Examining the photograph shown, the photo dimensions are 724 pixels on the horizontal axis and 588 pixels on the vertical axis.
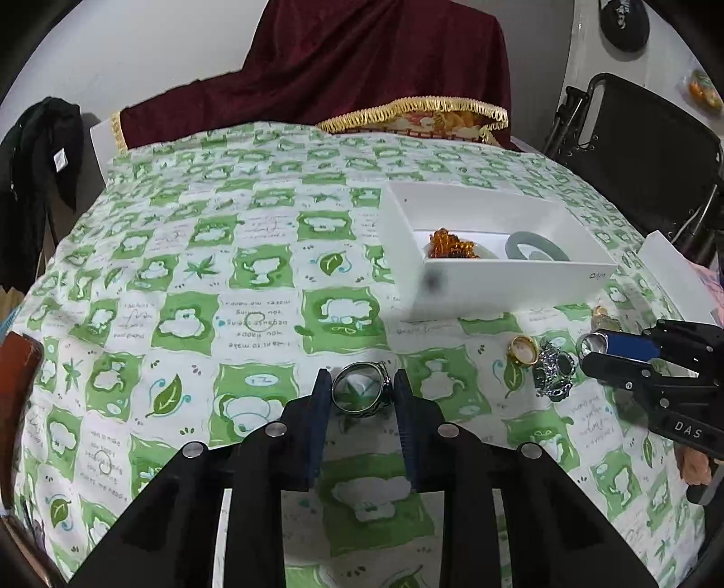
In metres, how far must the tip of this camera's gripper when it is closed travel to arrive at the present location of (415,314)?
0.05

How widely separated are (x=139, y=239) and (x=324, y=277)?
0.629 ft

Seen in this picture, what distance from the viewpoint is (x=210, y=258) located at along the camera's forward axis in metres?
0.18

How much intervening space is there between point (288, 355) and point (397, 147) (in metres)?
0.35

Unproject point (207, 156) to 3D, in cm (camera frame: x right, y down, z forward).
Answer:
(-24.1, -23.4, 33.6)

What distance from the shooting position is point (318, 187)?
25.7cm

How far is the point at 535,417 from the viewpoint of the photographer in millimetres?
121

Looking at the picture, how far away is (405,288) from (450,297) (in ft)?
0.09

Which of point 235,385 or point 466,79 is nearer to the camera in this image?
point 235,385

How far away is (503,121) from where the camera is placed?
369 millimetres

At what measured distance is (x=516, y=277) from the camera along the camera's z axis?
0.14m

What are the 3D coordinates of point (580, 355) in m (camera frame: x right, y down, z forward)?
(0.153, 0.034, 0.149)

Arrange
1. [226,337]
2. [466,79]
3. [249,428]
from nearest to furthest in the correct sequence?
1. [249,428]
2. [226,337]
3. [466,79]

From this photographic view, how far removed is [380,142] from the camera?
37.1 cm

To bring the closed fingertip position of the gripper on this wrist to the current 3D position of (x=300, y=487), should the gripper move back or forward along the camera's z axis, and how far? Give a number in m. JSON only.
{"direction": "back", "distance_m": 0.072}

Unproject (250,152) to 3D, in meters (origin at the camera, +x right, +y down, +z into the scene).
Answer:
(-0.162, -0.223, 0.333)

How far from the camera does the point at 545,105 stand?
1.941ft

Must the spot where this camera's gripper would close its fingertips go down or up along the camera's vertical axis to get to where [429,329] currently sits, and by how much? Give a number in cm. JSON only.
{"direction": "up", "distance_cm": 2.2}

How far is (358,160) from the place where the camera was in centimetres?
31.9

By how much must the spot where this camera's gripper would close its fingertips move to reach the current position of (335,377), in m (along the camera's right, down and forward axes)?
(-0.013, -0.001, 0.002)

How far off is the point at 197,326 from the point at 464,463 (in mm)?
149

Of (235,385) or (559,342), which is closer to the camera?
(235,385)

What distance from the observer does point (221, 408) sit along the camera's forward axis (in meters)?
0.11

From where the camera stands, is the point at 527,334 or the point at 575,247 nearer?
the point at 527,334

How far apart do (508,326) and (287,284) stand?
0.470 feet

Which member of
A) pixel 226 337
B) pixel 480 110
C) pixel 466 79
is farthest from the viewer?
pixel 480 110

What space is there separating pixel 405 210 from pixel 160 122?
431 millimetres
